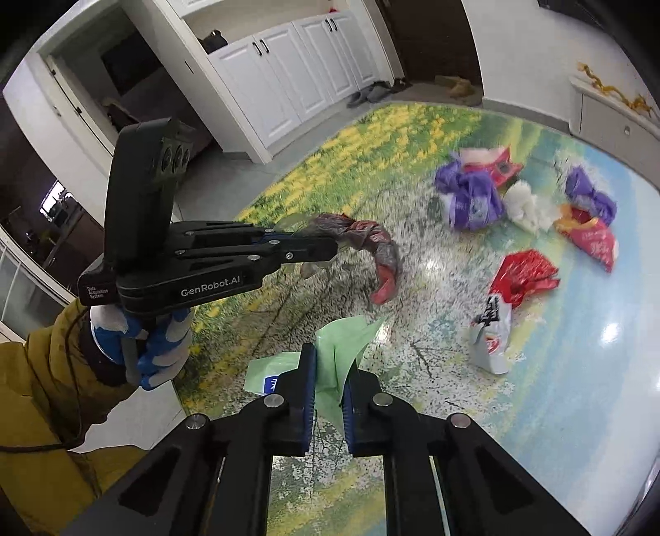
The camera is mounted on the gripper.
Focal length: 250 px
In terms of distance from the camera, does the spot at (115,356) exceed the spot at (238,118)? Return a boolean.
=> false
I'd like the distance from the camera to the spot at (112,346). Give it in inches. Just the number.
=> 5.6
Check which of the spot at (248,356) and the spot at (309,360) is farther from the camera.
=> spot at (248,356)
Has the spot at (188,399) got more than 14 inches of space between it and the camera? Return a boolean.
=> false
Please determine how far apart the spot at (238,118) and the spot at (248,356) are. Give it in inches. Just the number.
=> 66.3
